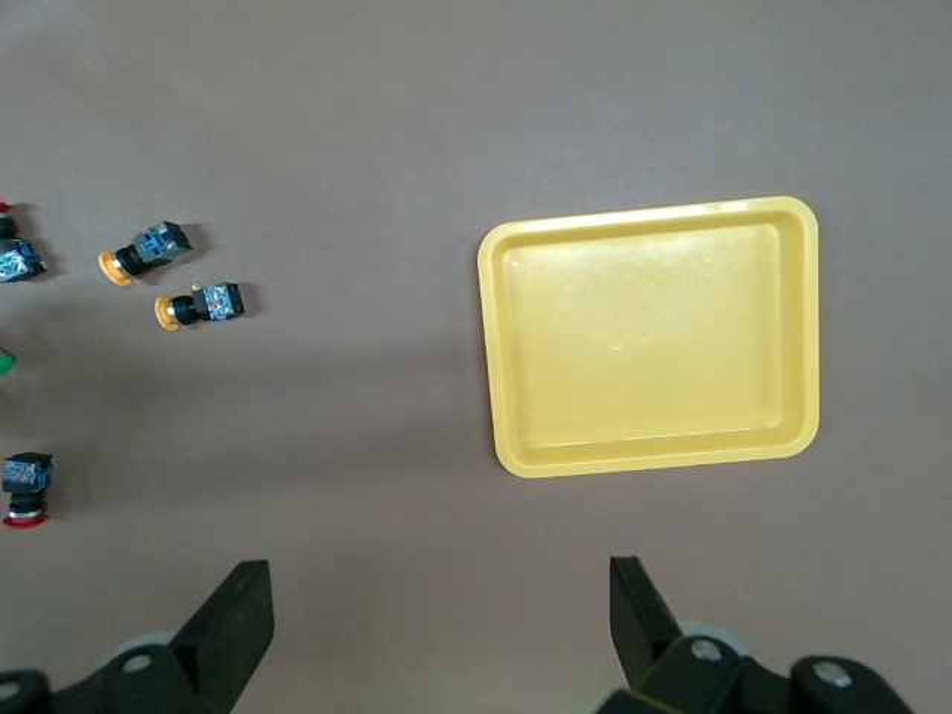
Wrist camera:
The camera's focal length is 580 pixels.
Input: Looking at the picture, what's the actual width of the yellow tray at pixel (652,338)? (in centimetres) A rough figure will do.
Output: Around 33 cm, I'd say.
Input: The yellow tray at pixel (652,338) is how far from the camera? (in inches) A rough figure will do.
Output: The camera is 24 in from the yellow tray at pixel (652,338).
